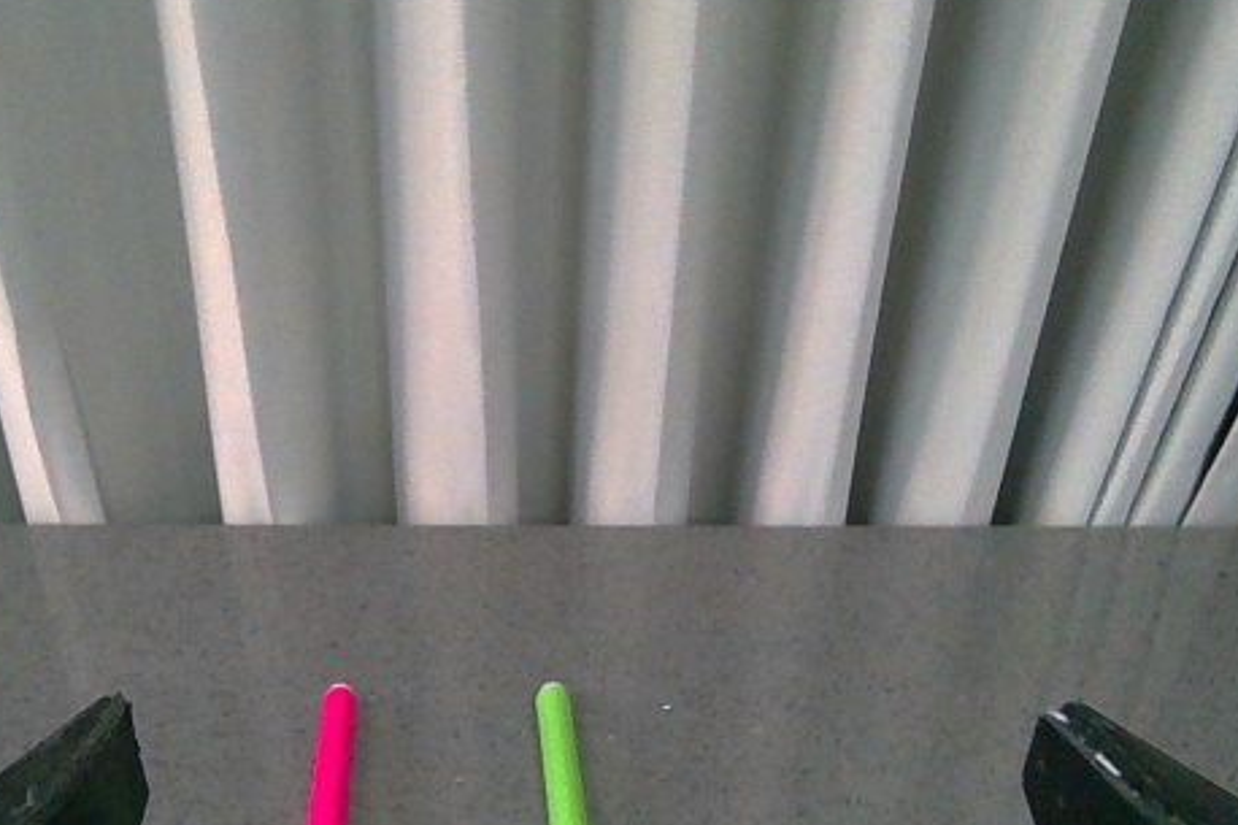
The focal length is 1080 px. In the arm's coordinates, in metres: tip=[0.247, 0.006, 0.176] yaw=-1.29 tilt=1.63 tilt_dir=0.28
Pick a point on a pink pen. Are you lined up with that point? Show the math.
Pink pen: pixel (331, 777)
Where the gripper would land, going straight down: below the image
Gap right in the image ≈ -0.078 m
Gap up in the image ≈ 0.275 m
Image right, in the arm's axes = (cos(yaw), sin(yaw)) = (cos(-1.29), sin(-1.29)) = (0.277, -0.961)
Image up, in the arm's axes = (-sin(yaw), cos(yaw)) = (0.961, 0.277)
Move = gap right × image right + gap up × image up = -0.078 × (0.277, -0.961) + 0.275 × (0.961, 0.277) = (0.243, 0.151) m
Target = tip + move = (0.247, 0.006) + (0.243, 0.151) = (0.490, 0.157) m
Distance to move = √(0.243² + 0.151²) = 0.286 m
Lined up (within 0.02 m)? 0.286 ≥ 0.02, so no
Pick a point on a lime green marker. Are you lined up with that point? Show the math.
Lime green marker: pixel (566, 802)
Where the gripper would land, going straight down: below the image
Gap right in the image ≈ 0.021 m
Gap up in the image ≈ 0.261 m
Image right, in the arm's axes = (cos(yaw), sin(yaw)) = (cos(-1.29), sin(-1.29)) = (0.277, -0.961)
Image up, in the arm's axes = (-sin(yaw), cos(yaw)) = (0.961, 0.277)
Move = gap right × image right + gap up × image up = 0.021 × (0.277, -0.961) + 0.261 × (0.961, 0.277) = (0.257, 0.052) m
Target = tip + move = (0.247, 0.006) + (0.257, 0.052) = (0.504, 0.058) m
Distance to move = √(0.257² + 0.052²) = 0.262 m
Lined up (within 0.02 m)? 0.262 ≥ 0.02, so no
